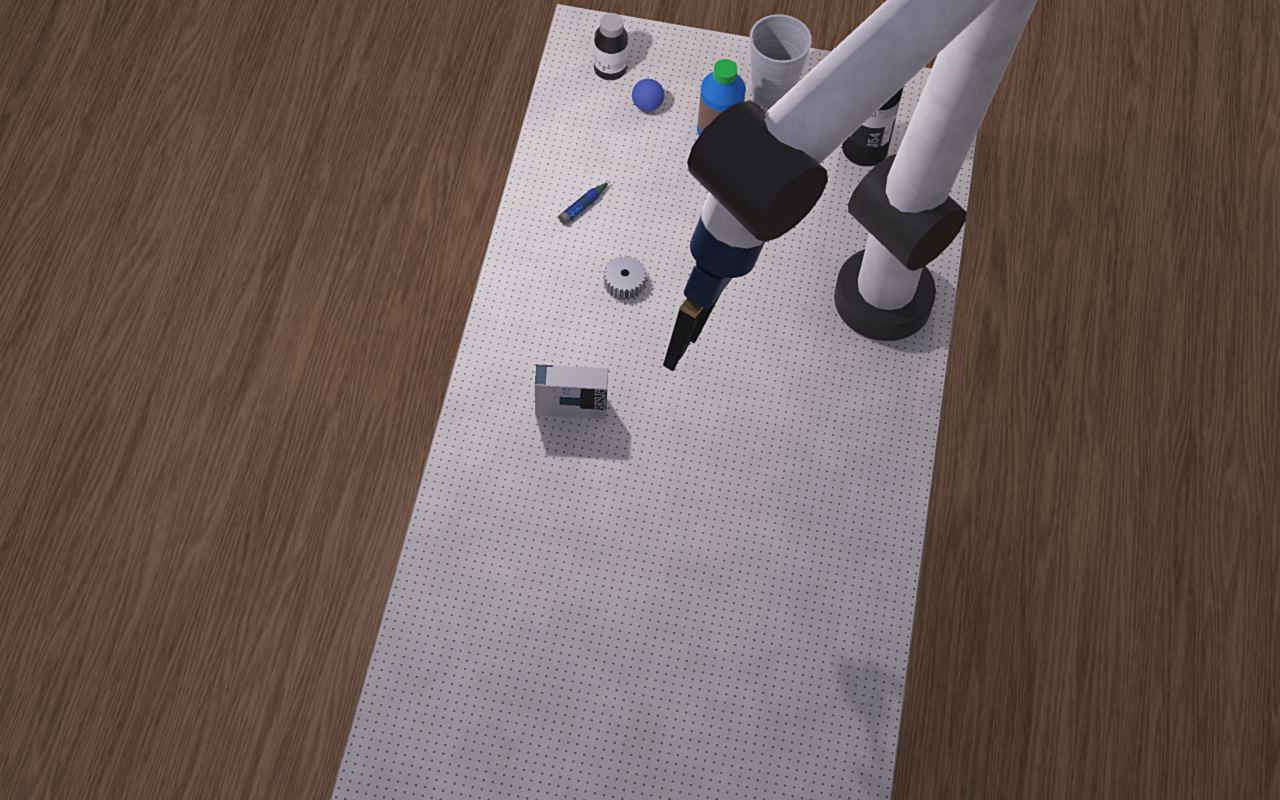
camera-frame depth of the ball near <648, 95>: 8ft
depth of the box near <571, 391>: 7ft
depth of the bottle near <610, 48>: 8ft
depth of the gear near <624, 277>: 8ft
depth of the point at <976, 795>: 9ft
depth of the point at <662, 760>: 7ft
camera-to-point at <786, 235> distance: 8ft
